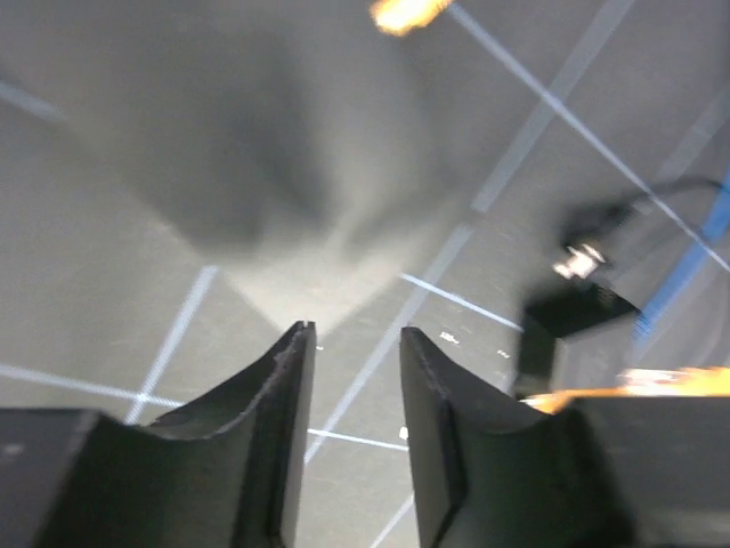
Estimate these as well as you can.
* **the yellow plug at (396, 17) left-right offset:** Right: 1.5cm
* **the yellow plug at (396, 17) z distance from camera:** 15.4cm
